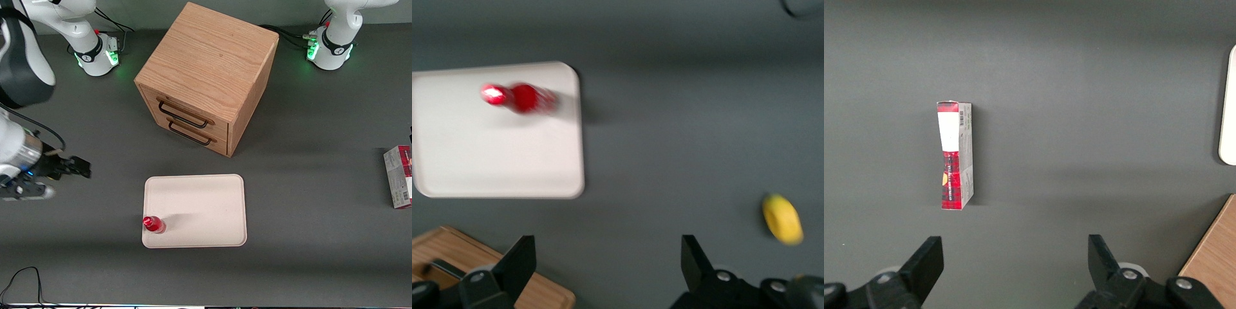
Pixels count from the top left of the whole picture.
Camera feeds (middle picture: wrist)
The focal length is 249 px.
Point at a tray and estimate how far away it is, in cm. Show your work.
Location: (490, 154)
Edge pixels: (498, 66), (498, 198)
Span in the image = 198 - 66 = 132 px
Actual span ≈ 27.7 cm
Depth = focal length × actual span / span in the image = 249 × 27.7 / 132 = 52.3 cm
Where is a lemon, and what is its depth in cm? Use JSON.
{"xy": [782, 219], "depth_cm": 43.4}
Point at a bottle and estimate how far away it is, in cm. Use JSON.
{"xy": [520, 98], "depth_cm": 37.3}
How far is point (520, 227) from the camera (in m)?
0.542
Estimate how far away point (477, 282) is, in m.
0.093
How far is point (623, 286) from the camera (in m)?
0.537
